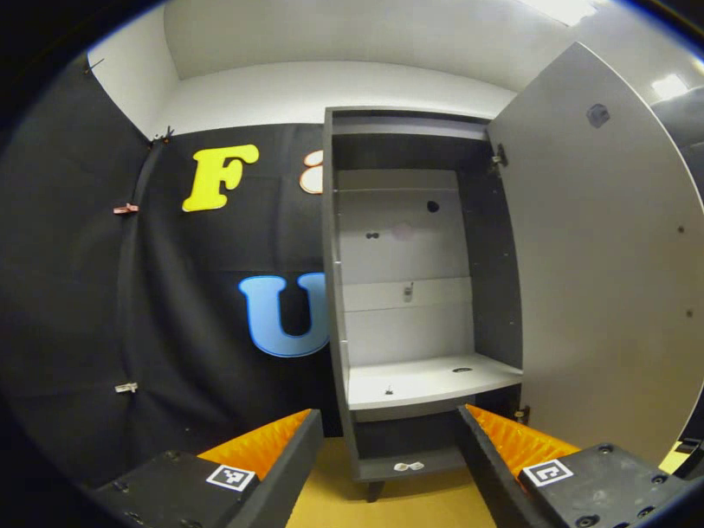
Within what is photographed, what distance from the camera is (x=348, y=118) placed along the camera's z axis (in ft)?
1.644

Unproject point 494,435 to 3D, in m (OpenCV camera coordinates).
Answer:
(0.064, 0.091, 0.093)

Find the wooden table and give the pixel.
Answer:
(429, 518)

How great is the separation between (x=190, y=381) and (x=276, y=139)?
106.9cm

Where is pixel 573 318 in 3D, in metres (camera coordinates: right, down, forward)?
(0.318, 0.085, 0.299)

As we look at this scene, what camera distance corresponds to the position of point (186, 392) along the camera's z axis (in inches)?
30.03

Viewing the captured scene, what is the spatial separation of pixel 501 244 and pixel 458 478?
63.5 centimetres

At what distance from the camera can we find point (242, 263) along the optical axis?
2.860 feet

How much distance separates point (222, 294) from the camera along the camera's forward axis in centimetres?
84.5

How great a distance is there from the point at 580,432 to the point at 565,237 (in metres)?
0.345

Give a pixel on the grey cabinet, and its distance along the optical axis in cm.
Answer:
(402, 251), 72.9 cm

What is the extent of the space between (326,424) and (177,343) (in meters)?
0.606

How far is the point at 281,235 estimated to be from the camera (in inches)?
35.64

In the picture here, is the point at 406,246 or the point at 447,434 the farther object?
the point at 406,246

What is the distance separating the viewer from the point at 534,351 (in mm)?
387

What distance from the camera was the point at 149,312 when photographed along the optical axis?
2.609 feet

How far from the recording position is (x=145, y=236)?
0.841 meters

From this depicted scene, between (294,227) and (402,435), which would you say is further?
(294,227)

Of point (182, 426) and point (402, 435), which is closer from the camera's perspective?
point (402, 435)
